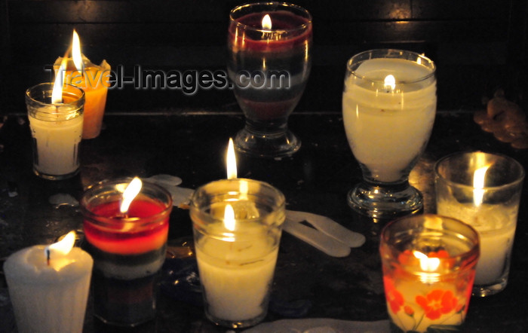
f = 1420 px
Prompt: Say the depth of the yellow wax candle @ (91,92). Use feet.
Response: 4.2

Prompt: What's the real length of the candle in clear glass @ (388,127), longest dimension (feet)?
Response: 0.5

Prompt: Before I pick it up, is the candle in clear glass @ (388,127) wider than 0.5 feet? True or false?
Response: false

